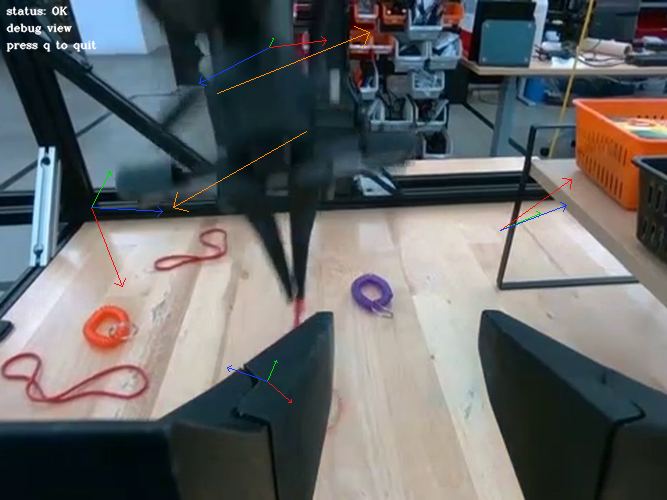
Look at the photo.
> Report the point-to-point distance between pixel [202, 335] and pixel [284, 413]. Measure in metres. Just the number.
0.397
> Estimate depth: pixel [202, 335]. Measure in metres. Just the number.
0.438
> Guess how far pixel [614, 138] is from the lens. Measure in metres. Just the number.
0.310
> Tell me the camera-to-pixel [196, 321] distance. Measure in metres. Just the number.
0.456
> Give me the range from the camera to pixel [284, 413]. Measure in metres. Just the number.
0.064
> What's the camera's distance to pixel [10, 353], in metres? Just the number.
0.426
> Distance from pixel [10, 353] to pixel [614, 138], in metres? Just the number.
0.539
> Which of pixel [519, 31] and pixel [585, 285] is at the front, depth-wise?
pixel [585, 285]
